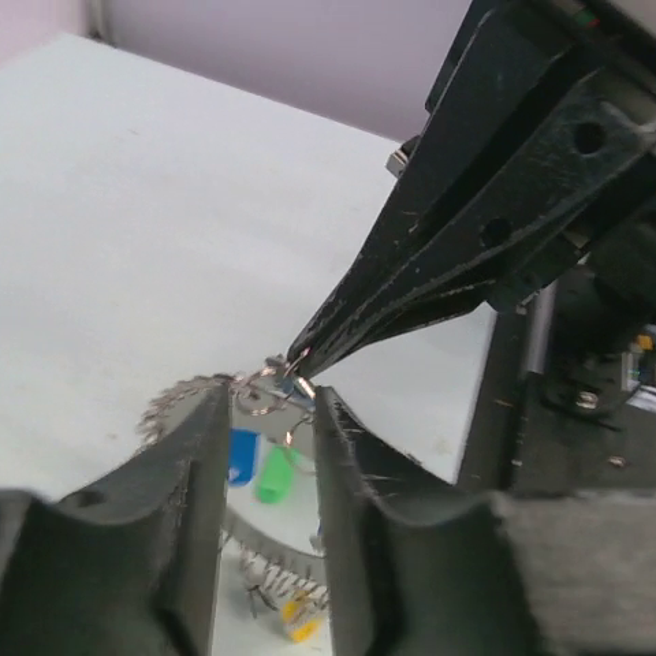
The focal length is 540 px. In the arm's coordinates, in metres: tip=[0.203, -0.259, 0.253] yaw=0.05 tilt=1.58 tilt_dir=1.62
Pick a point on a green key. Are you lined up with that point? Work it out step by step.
Green key: pixel (276, 477)
Spot straight below the gripper: (236, 607)
Offset right in the image ~ 0.025 m
Offset up in the image ~ 0.087 m
Image right, in the arm's axes = (cos(yaw), sin(yaw)) = (cos(0.05), sin(0.05)) = (0.999, 0.050)
Image up, in the arm's axes = (-sin(yaw), cos(yaw)) = (-0.050, 0.999)
Move = offset right * image right + offset up * image up = 0.025 * (0.999, 0.050) + 0.087 * (-0.050, 0.999) = (0.021, 0.088) m
Target = tip + move = (0.203, -0.259) + (0.021, 0.088) = (0.224, -0.171) m
Distance to move = sqrt(0.021**2 + 0.088**2) = 0.090 m
Lined up (within 0.02 m)? 0.090 >= 0.02, so no
